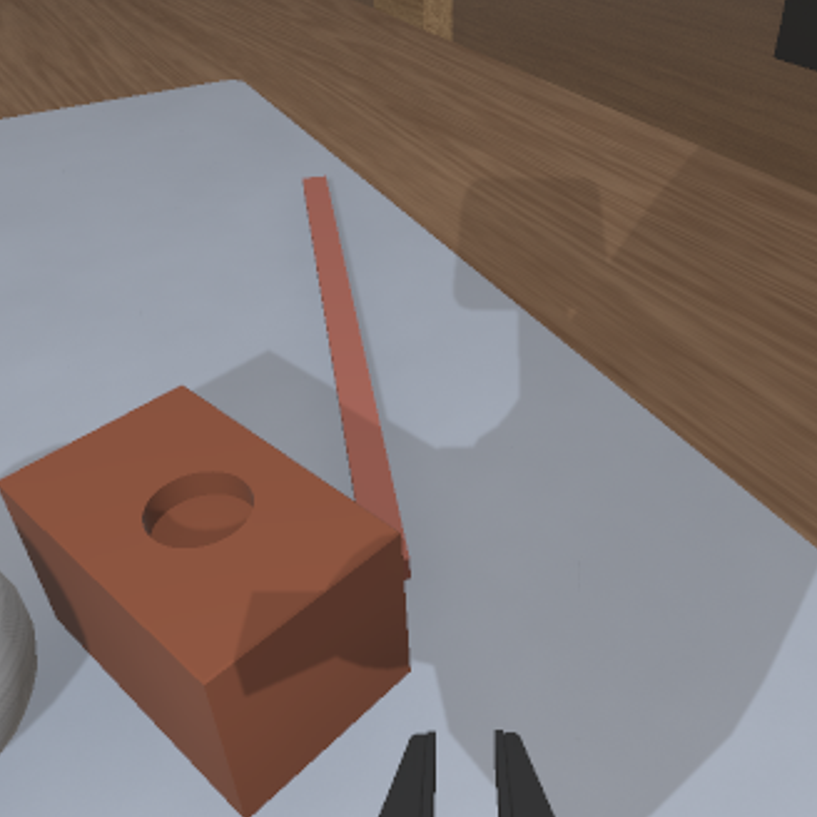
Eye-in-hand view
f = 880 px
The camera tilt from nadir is 52 deg.
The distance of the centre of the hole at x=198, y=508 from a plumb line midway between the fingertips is 90 mm.
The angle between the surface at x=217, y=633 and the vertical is 90 deg.
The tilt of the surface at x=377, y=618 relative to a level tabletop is 90 deg.
